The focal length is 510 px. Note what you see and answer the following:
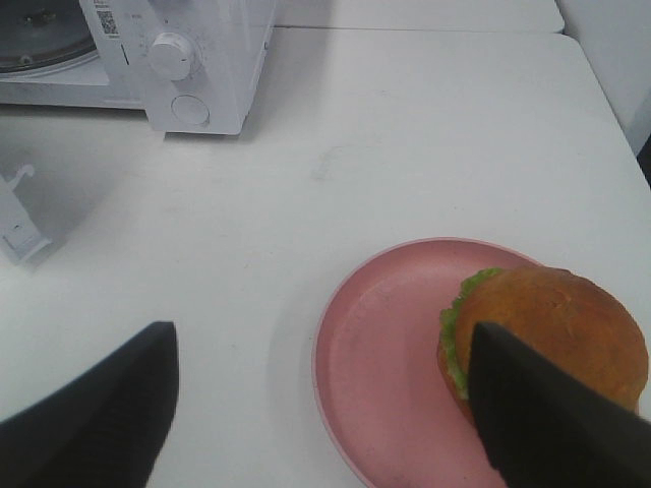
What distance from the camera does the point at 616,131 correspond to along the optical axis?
0.545m

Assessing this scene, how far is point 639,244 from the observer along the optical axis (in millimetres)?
444

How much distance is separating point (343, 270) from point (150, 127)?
0.282 m

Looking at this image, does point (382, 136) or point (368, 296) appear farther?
point (382, 136)

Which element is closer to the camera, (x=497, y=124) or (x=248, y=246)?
(x=248, y=246)

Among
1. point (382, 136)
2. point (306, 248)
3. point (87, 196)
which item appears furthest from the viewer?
point (382, 136)

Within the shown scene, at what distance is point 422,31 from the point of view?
0.683 m

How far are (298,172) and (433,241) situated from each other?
166 mm

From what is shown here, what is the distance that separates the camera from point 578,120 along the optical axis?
1.829ft

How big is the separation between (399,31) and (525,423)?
66.2cm

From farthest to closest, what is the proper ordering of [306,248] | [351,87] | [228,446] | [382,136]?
[351,87] → [382,136] → [306,248] → [228,446]

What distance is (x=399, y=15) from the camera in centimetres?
70.8

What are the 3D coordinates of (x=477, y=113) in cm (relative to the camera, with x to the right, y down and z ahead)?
(16.9, -12.4, 56.8)

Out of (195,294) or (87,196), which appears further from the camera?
(87,196)

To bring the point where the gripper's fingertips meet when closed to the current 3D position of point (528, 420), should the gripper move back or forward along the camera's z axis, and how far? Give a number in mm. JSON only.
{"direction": "back", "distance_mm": 27}

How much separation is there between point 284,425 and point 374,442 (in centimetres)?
6.2

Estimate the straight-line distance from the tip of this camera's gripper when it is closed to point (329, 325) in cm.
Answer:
25.5

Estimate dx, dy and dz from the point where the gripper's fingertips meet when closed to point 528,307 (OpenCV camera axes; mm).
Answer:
(114, 16, 169)

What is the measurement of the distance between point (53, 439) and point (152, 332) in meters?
0.038

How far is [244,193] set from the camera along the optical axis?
0.488 m

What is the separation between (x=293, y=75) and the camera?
24.38 inches

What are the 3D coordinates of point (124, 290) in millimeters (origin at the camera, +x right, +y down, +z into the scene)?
(-164, 54, 417)

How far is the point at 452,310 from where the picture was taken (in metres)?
0.338

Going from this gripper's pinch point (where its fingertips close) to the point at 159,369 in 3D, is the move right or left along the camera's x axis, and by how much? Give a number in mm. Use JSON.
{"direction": "left", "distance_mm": 34}

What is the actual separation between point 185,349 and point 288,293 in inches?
3.50

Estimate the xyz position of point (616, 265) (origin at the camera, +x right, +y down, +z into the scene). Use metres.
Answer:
(0.244, 0.035, 0.429)

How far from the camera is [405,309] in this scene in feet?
1.288
